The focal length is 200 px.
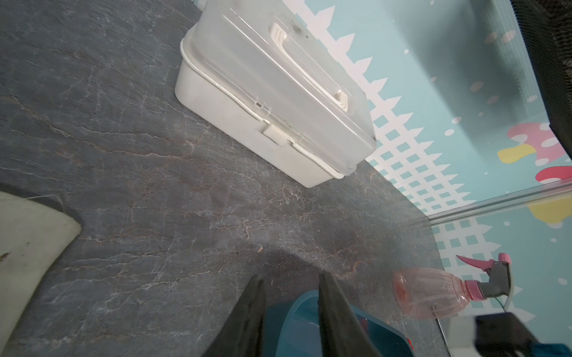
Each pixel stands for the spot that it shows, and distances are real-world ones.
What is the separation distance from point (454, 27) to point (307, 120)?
361 millimetres

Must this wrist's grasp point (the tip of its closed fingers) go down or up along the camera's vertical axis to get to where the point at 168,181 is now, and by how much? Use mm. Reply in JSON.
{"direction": "up", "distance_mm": 43}

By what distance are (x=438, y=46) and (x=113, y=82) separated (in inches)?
20.82

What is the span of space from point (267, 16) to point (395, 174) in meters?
0.61

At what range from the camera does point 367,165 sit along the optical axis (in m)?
0.57

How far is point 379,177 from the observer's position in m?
0.60

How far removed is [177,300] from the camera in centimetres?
17.7

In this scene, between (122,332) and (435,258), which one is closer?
(122,332)

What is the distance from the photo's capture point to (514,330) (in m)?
0.14

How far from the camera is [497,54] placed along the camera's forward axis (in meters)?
0.39

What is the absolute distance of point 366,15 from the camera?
0.36m

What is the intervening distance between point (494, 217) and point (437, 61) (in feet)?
2.01

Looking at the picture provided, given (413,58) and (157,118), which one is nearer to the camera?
(157,118)

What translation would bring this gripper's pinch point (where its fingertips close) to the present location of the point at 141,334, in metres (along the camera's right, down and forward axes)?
(-0.114, 0.066, 0.059)

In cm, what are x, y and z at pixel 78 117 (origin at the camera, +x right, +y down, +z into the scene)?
(-19.0, -4.7, 18.0)

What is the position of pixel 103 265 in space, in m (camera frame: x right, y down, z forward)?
(-0.144, 0.067, 0.155)

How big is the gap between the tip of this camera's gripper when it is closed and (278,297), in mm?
171

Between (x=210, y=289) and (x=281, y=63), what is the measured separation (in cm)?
22.3

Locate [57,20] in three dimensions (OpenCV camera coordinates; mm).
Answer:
(-230, -143, 198)

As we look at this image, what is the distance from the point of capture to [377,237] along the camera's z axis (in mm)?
453

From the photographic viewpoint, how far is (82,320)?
0.454 feet

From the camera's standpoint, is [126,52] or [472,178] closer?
[126,52]

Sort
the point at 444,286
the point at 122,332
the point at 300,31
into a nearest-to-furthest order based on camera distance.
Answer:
1. the point at 122,332
2. the point at 300,31
3. the point at 444,286

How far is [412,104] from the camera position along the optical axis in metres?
0.48

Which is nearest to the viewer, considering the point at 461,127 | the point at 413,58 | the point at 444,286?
the point at 444,286

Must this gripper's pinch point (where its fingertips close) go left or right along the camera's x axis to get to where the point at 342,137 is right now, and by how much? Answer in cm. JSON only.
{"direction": "right", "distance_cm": 7.0}

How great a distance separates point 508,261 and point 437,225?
53.6 cm
